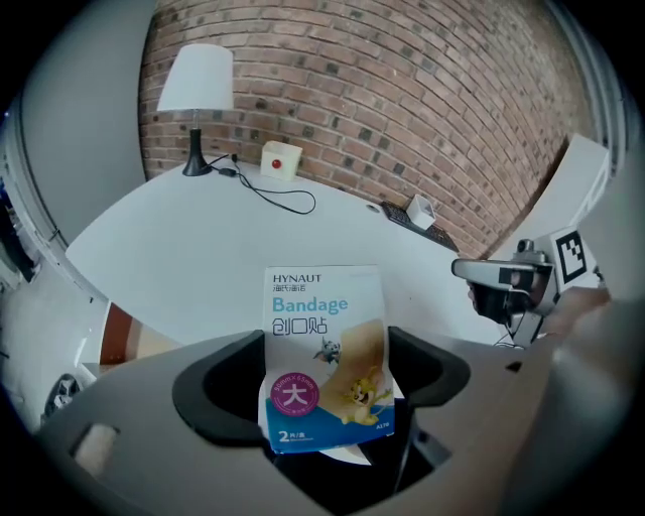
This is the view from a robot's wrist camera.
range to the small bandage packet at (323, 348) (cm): 9.5
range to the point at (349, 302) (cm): 10.4
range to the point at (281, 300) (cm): 10.2
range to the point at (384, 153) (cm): 49.2
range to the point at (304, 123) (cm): 42.9
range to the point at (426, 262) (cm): 42.8
